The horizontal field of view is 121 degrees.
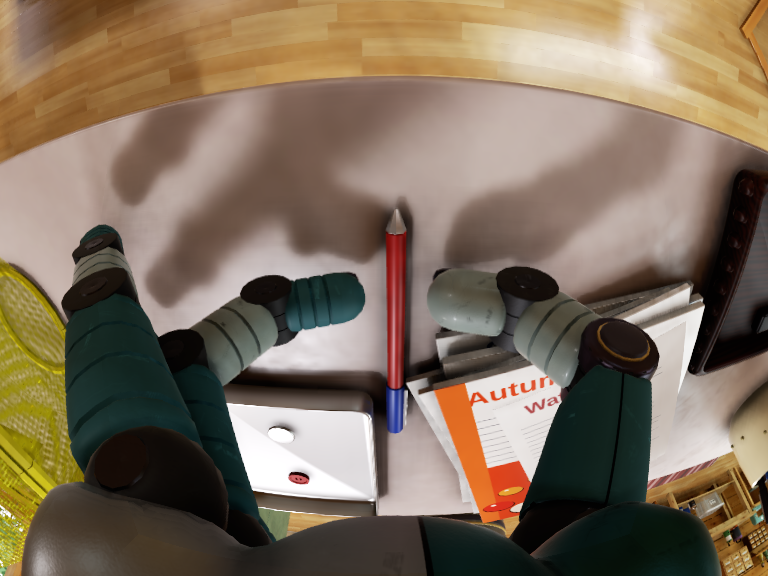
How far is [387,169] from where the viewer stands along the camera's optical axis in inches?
6.75

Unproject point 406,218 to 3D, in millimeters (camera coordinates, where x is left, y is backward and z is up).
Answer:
(-12, -185, 36)

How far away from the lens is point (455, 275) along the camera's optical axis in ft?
0.55

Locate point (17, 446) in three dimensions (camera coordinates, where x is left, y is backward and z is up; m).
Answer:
(0.212, -0.118, -0.092)

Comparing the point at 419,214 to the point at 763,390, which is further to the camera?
the point at 763,390

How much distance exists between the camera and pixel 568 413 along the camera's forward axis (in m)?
0.10

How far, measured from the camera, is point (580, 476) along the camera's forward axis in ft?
0.25

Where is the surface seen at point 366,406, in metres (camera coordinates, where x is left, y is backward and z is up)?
(0.012, -0.243, -0.082)

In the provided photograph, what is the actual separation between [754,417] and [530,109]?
0.47m

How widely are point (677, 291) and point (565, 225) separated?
9.4 centimetres

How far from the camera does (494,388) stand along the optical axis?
21.2cm

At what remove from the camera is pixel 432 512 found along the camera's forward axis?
1.253ft

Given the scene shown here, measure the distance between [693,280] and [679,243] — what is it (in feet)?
0.14

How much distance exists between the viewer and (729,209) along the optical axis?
0.538 feet

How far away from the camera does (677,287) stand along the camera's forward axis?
181mm

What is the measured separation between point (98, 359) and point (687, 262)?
308 millimetres

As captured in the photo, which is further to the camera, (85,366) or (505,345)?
(505,345)

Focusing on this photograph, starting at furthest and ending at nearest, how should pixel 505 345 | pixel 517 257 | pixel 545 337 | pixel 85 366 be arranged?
pixel 517 257, pixel 505 345, pixel 545 337, pixel 85 366

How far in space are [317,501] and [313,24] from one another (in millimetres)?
1294

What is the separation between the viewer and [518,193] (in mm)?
175

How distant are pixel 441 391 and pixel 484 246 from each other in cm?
9.0

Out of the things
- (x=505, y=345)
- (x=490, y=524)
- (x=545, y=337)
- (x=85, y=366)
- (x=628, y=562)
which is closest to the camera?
(x=628, y=562)

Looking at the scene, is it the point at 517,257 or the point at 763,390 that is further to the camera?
the point at 763,390
